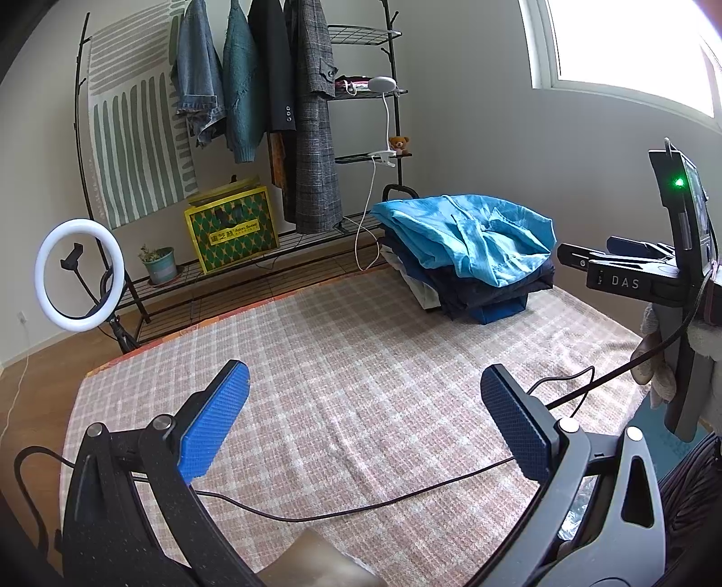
the spot at pixel 427,143 ↔ the checked rug at 342,361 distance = 1482 millimeters
the spot at pixel 352,335 or the spot at pixel 310,512 nearer camera = the spot at pixel 310,512
depth of the checked rug at 342,361 = 437 millimeters
camera depth of the spot at pixel 318,482 = 262 millimeters
farther from lens, the spot at pixel 419,337 or the spot at pixel 549,430 = the spot at pixel 419,337
closer one (the spot at pixel 306,75, the spot at pixel 427,143) = the spot at pixel 306,75
Distance (the spot at pixel 419,337, the spot at pixel 318,482) = 293 millimeters
